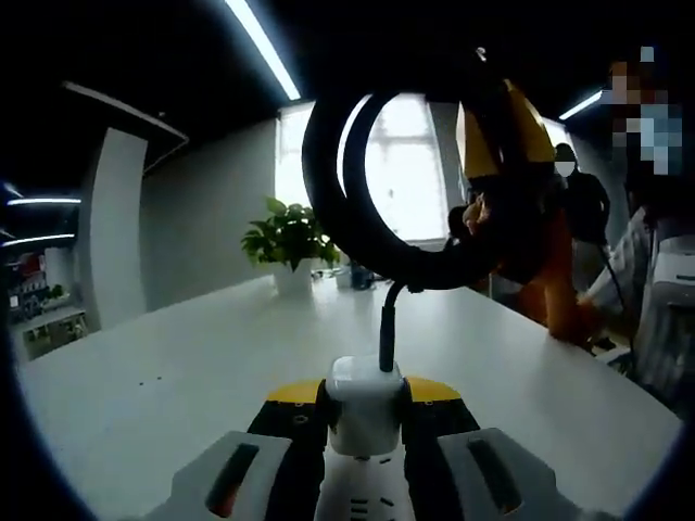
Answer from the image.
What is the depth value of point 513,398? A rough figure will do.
Close to 16 cm.
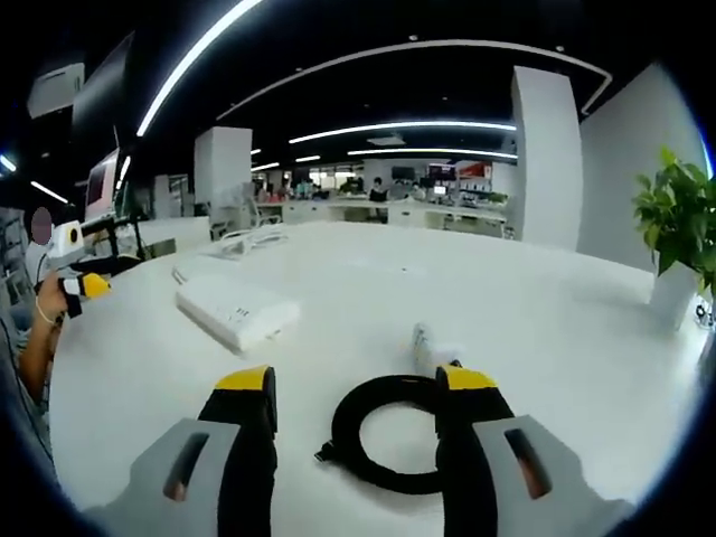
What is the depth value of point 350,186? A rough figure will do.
Close to 506 cm.
